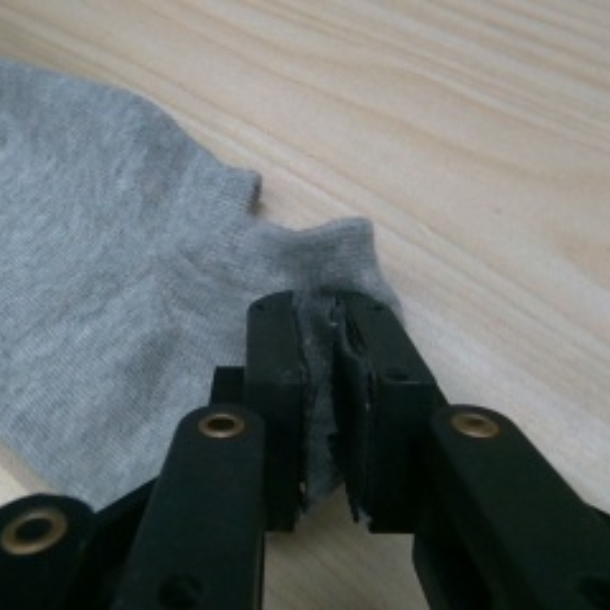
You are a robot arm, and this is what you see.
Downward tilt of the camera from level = 64 deg
